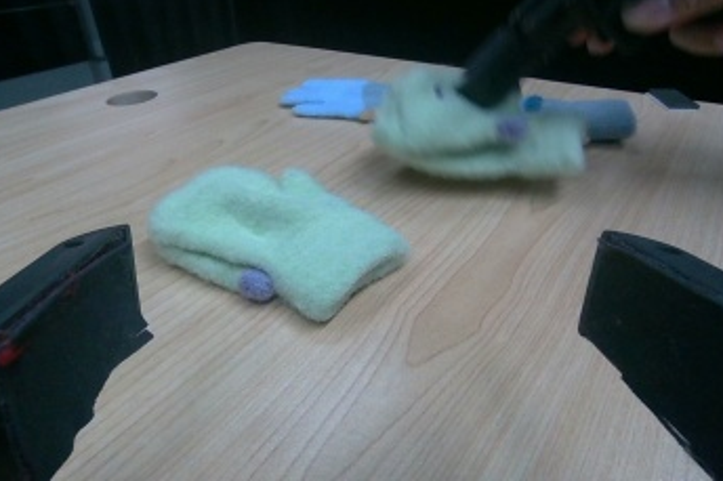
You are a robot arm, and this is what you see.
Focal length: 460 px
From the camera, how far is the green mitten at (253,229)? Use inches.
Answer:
8in
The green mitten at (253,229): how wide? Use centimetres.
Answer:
11cm
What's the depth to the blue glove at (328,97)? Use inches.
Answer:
15in
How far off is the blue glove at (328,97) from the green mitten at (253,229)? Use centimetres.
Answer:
22cm
